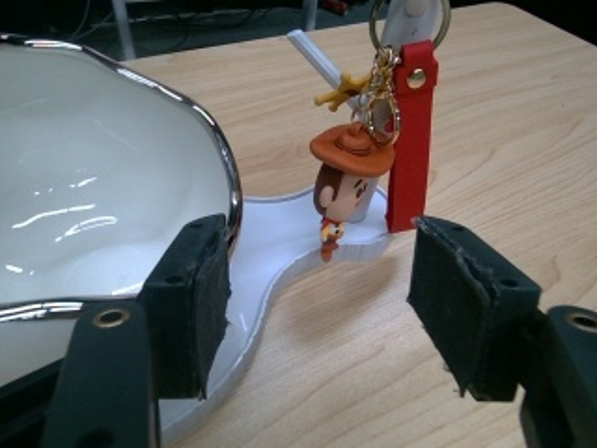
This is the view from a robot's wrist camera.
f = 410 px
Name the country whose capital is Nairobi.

Kenya

From the camera's point of view, how much farther is pixel <400, 247> than the bowl near <43, 196>? Reply in plain English.

About 0.068m further away.

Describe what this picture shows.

A dark two-fingered gripper reaches toward a keychain with a red strap and a cowboy-hatted figure hanging on a white stand, beside a white dish with a silver rim on a wood-grain table.

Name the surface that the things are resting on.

A light wood-grain table

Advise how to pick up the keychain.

Grip it gently by its flat red strap and lift it slowly so the ring slides free of the white holder.

what is distance of pixel <403, 101> to the camera
Reply in plain English.

Roughly 0.174m from the viewpoint.

How far apart, point to point, are the bowl near <43, 196> and pixel <228, 81>? Reply in plain English.

Straight line: 0.218m.

